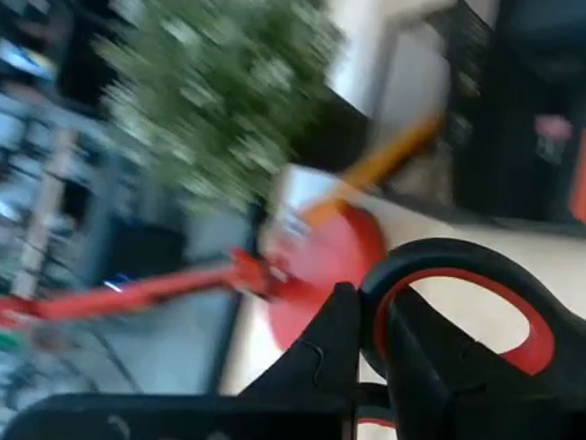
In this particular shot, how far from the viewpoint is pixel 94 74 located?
9.668 ft

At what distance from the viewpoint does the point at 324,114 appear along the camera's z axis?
35.9 cm

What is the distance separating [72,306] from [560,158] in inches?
15.40

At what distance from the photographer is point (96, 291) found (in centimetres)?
39.0

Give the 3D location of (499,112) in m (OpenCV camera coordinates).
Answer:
(0.123, -0.064, 0.256)

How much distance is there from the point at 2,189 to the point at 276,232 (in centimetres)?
307.9

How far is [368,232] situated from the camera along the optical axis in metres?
0.35

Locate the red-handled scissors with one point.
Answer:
(461, 317)

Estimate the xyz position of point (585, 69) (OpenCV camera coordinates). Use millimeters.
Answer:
(168, -86, 243)

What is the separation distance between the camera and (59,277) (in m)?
2.80

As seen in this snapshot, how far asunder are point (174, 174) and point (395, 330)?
277mm

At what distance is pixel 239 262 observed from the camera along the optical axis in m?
0.36

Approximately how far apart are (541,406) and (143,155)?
12.86 inches

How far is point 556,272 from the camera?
24.4cm

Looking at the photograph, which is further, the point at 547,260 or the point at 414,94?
the point at 414,94

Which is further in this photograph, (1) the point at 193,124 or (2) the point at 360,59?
(2) the point at 360,59

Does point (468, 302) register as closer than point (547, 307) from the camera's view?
No

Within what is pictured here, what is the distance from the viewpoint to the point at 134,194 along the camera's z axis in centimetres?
273.7
